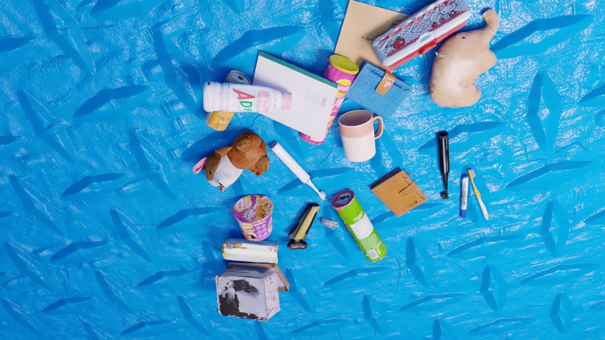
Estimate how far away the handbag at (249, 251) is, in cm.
125.4
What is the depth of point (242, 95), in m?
0.95
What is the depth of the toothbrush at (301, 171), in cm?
117.5
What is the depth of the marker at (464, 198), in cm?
121.1
